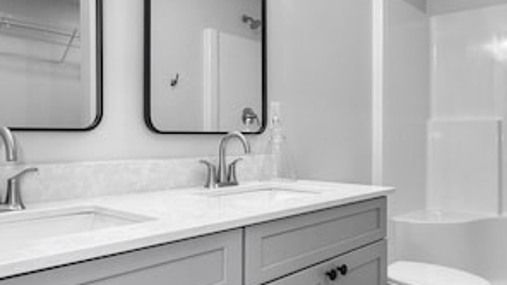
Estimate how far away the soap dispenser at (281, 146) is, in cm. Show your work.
Edges: (273, 102), (288, 180)
Physical span ≈ 33.5 cm
Span in pixels = √((288 - 273)² + (180 - 102)²) = 79 px
Focal length ≈ 470 px
Depth = focal length · physical span / span in pixels = 470 · 33.5 / 79 = 199.3 cm
